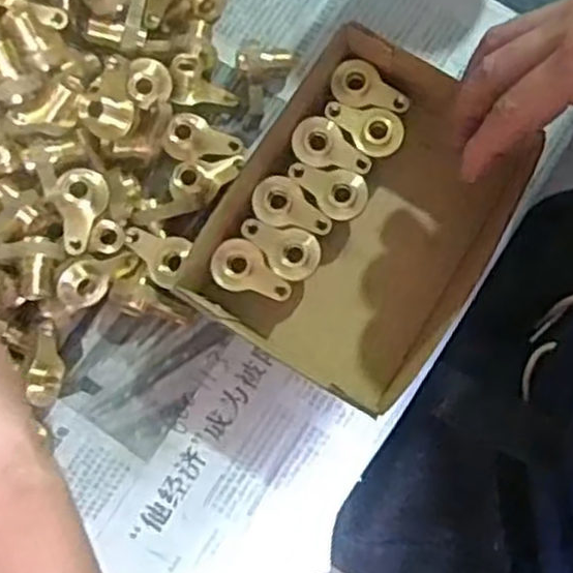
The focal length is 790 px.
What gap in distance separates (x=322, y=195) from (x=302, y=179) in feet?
0.043

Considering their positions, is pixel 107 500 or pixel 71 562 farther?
pixel 107 500

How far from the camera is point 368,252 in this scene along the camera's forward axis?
421 millimetres

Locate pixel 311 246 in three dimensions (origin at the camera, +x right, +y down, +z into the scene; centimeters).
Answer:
(1.4, -2.1, 40.1)

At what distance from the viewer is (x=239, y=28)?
0.443 metres

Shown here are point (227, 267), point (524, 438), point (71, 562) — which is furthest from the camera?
point (524, 438)

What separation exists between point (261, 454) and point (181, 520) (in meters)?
0.050

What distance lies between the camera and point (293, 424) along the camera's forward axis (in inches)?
16.40

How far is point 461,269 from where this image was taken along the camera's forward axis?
1.373ft

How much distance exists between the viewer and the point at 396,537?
1.708 feet

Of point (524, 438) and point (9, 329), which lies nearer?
point (9, 329)

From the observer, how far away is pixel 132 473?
42.1 centimetres

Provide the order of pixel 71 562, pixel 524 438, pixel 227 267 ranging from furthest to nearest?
pixel 524 438 → pixel 227 267 → pixel 71 562

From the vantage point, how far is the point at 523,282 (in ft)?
1.705

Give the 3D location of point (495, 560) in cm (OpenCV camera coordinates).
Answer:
(12.9, 16.5, 48.8)

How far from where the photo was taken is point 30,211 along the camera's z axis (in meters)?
0.392

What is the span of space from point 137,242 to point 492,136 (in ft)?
0.620

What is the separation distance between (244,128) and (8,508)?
0.224 metres

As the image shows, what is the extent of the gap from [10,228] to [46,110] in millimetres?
59

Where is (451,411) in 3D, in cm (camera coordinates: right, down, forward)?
(10.6, 7.8, 50.5)

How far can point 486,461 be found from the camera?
49.2cm

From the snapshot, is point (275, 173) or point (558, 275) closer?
point (275, 173)

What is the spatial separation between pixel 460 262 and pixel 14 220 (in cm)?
22.5
